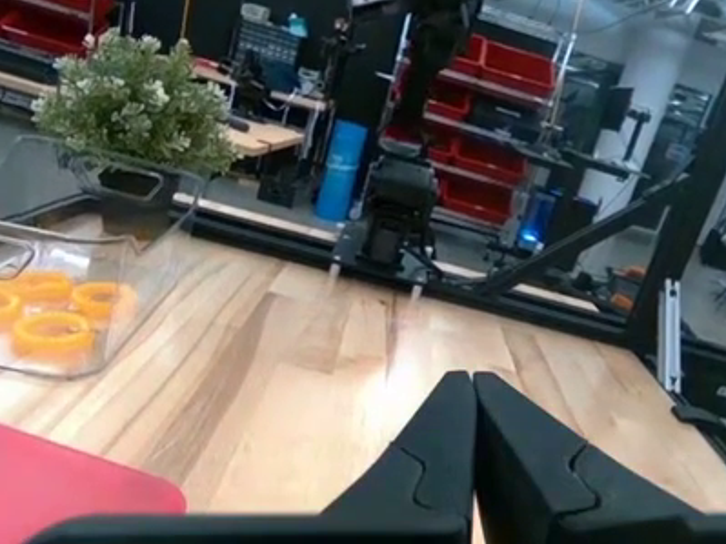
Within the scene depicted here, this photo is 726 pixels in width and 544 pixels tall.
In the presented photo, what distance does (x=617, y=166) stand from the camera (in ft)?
12.762

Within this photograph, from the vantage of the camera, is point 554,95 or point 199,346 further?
point 554,95

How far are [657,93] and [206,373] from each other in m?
4.999

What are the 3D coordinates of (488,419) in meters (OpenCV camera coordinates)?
(0.018, 0.021, 0.083)

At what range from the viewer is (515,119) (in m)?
4.477

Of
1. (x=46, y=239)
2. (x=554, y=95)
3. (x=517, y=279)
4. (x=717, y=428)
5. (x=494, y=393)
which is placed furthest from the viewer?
(x=554, y=95)

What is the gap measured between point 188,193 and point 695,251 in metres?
0.661

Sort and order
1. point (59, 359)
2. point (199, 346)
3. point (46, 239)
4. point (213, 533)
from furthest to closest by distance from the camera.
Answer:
1. point (199, 346)
2. point (59, 359)
3. point (46, 239)
4. point (213, 533)

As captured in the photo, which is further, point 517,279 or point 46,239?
point 517,279

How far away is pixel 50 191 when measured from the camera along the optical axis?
705 millimetres

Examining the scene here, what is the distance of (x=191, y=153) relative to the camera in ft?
2.141

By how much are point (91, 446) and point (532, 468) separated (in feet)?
1.151

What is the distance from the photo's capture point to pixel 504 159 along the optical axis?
14.674 feet

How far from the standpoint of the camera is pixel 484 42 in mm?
4476

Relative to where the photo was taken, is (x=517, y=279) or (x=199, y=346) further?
(x=517, y=279)

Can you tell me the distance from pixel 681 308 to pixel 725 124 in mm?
244

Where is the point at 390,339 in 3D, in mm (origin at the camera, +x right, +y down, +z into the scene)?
(30, 70, 609)

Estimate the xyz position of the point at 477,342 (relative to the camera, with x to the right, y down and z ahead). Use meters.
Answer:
(0.130, 0.080, 0.655)

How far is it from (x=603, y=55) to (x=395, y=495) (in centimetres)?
519.0

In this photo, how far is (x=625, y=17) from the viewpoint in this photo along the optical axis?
4.504 metres

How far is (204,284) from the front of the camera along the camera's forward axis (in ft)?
2.060

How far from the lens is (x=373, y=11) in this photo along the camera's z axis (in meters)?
0.632

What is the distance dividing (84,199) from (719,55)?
201.91 inches
